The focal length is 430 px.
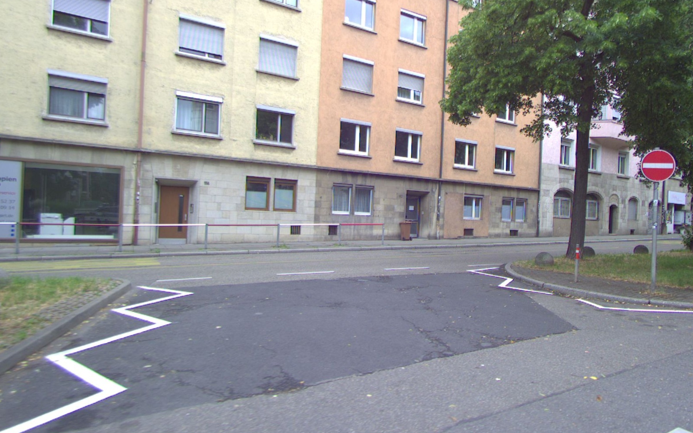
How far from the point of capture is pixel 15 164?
1471cm

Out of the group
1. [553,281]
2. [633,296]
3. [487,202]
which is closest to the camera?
[633,296]

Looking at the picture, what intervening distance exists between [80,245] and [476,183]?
62.1 feet

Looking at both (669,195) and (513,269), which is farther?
(669,195)

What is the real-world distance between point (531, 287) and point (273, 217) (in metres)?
12.2

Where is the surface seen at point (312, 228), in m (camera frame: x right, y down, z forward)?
(-1.52, 0.53, 19.59)

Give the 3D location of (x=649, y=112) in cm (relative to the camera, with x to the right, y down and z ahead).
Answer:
(809, -267, 1101)

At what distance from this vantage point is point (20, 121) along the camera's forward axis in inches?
582

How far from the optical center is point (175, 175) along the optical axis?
16957mm

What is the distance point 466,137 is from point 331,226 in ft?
30.9

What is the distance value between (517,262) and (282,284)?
283 inches

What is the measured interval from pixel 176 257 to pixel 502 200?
22187mm

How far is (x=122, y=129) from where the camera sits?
16099mm

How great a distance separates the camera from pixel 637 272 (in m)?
9.52

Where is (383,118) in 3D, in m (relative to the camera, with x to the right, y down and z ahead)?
(1.86, -4.63, 21.20)

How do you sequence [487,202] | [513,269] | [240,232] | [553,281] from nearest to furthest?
[553,281], [513,269], [240,232], [487,202]

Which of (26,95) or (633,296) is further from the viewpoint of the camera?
(26,95)

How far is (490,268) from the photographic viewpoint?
37.6 feet

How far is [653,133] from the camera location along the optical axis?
10.6 meters

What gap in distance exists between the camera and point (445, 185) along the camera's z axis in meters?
23.1

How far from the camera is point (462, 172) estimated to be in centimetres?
2374

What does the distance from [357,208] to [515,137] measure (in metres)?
11.4
